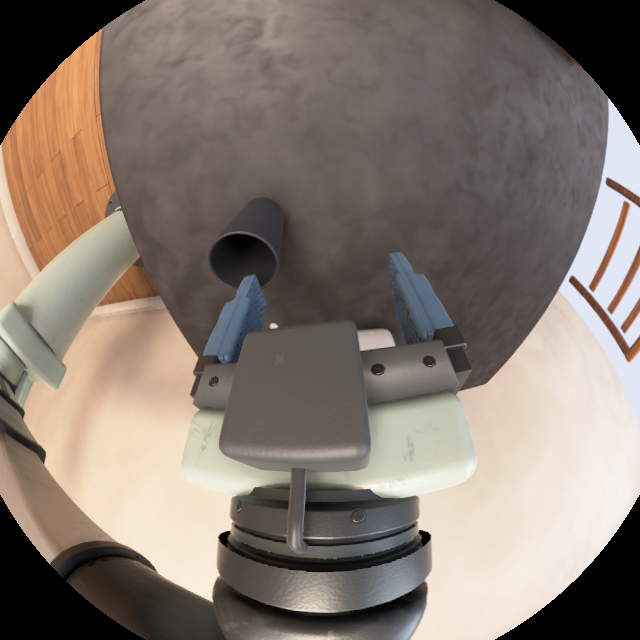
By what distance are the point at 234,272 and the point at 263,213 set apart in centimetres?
5.2

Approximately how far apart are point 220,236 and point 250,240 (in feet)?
0.248

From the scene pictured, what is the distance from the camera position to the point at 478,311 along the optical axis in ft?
1.038

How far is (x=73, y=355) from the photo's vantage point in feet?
2.606

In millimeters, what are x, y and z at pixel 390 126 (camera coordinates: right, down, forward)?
(64, -176, 138)

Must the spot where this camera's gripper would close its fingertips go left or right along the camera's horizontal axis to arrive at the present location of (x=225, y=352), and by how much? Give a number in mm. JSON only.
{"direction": "left", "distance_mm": 49}

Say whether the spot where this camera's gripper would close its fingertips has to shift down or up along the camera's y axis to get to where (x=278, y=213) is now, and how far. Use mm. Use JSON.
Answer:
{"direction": "up", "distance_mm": 64}

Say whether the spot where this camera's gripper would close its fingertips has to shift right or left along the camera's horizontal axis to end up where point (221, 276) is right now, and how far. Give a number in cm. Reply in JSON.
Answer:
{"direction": "left", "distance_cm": 7.7}

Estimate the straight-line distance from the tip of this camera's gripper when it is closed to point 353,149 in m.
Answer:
0.128

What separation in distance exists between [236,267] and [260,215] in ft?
0.157

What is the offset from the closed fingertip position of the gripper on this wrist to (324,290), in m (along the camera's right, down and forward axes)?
(0.003, -0.007, 0.116)

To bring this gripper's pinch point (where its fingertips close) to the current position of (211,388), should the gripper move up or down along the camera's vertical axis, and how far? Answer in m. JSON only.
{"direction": "down", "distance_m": 0.056}

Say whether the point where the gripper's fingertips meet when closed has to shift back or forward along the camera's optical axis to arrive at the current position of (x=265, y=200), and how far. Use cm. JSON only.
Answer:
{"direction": "forward", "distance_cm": 1.9}

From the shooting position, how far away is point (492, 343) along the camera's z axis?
396 mm

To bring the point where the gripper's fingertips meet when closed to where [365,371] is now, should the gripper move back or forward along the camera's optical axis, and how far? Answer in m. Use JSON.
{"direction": "back", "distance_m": 0.087}

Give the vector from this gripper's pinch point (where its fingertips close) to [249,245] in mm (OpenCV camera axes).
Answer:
(-69, -41, 37)

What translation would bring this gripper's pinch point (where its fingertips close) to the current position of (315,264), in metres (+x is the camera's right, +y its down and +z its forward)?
(-0.008, -0.034, 0.089)

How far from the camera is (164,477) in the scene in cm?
46.6

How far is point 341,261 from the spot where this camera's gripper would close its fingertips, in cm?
9.8

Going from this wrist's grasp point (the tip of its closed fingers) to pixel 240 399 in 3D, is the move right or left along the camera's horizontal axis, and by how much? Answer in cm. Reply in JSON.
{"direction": "left", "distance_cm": 2.0}
